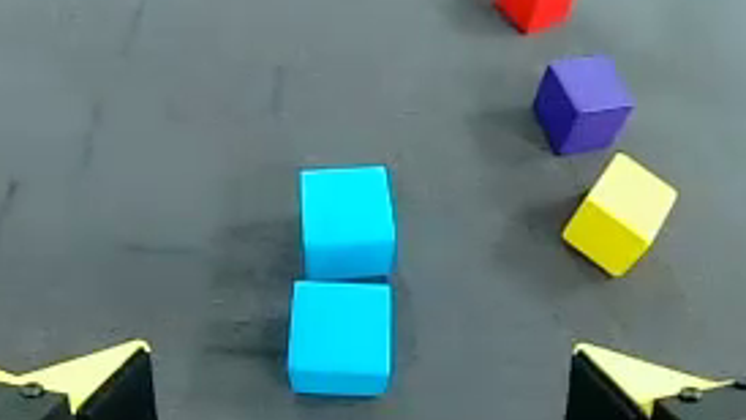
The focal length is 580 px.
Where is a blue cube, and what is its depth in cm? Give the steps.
Position in the image: (341, 323)
Endpoints: (289, 338), (390, 338)
Apparent size = 390 − 289 = 101 px
True size ≈ 3.1 cm
Depth = focal length × true size / apparent size = 580 × 3.1 / 101 = 17.8 cm
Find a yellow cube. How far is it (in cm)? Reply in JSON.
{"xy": [613, 227], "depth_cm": 19.8}
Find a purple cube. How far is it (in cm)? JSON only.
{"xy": [584, 105], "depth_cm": 22.9}
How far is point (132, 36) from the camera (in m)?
0.287
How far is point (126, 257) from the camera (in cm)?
21.0
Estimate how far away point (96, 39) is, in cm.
28.5
